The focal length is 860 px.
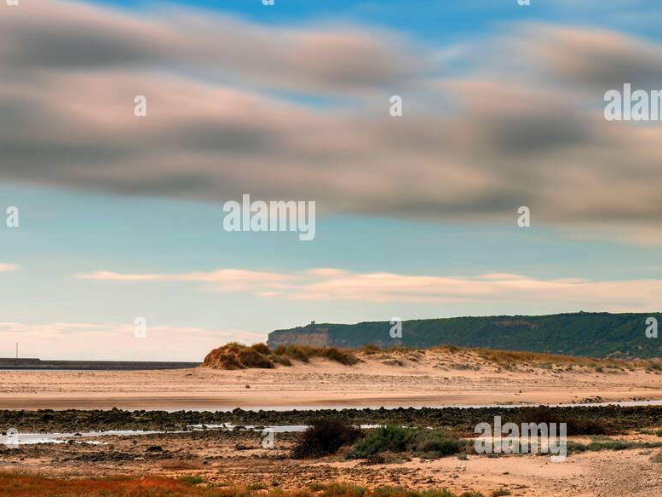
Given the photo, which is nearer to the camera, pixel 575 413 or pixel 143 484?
pixel 143 484

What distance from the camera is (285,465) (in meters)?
33.5

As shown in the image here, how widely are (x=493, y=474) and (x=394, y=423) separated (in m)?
21.4

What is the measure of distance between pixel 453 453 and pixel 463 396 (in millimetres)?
46817

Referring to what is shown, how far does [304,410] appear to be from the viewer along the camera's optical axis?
209 ft

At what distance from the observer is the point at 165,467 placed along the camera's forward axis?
3210cm

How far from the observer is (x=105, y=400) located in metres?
73.6

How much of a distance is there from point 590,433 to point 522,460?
10934 mm

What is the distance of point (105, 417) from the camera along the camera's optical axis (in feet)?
182

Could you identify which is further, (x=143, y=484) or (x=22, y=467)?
(x=22, y=467)

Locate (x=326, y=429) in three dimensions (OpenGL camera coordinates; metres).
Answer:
(-0.21, -7.85, -37.19)

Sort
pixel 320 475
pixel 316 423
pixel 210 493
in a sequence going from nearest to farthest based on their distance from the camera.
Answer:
pixel 210 493, pixel 320 475, pixel 316 423

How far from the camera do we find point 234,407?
67739mm

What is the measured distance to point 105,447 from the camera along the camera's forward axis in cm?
3860

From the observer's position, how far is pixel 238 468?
32.2 meters

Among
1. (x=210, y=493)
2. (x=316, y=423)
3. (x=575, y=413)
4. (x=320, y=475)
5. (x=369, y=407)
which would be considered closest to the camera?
(x=210, y=493)

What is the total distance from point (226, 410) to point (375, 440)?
29359 millimetres

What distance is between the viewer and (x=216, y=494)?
24051mm

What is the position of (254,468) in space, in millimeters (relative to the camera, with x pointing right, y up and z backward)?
(-2922, -8350, -32316)

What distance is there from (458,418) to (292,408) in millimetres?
16159

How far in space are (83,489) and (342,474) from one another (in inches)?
401

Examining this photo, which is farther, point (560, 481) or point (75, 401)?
point (75, 401)

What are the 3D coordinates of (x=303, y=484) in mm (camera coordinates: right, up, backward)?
(-908, -7742, -28020)
